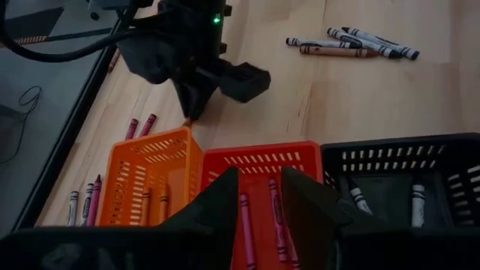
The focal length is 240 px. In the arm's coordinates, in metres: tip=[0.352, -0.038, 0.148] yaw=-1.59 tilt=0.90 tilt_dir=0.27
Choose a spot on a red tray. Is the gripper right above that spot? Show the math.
Red tray: pixel (262, 162)
Spot straight below the gripper: (306, 227)
Error right in the image ≈ -0.032 m
Error up in the image ≈ 0.059 m
Image right, in the arm's axes = (cos(yaw), sin(yaw)) = (cos(-1.59), sin(-1.59)) = (-0.019, -1.000)
Image up, in the arm's axes = (-sin(yaw), cos(yaw)) = (1.000, -0.019)
Move = error right * image right + error up * image up = -0.032 * (-0.019, -1.000) + 0.059 * (1.000, -0.019) = (0.060, 0.031) m
Target = tip + move = (0.352, -0.038) + (0.060, 0.031) = (0.412, -0.007) m
Length of the move = sqrt(0.060^2 + 0.031^2) = 0.068 m
Lined up (within 0.02 m)? 0.068 >= 0.02, so no
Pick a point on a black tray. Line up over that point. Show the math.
Black tray: pixel (397, 157)
Spot straight below the gripper: (306, 227)
Error right in the image ≈ 0.085 m
Error up in the image ≈ 0.047 m
Image right, in the arm's axes = (cos(yaw), sin(yaw)) = (cos(-1.59), sin(-1.59)) = (-0.019, -1.000)
Image up, in the arm's axes = (-sin(yaw), cos(yaw)) = (1.000, -0.019)
Move = error right * image right + error up * image up = 0.085 * (-0.019, -1.000) + 0.047 * (1.000, -0.019) = (0.045, -0.086) m
Target = tip + move = (0.352, -0.038) + (0.045, -0.086) = (0.397, -0.124) m
Length of the move = sqrt(0.045^2 + (-0.086)^2) = 0.097 m
Lined up before the move (within 0.02 m)? 0.097 >= 0.02, so no
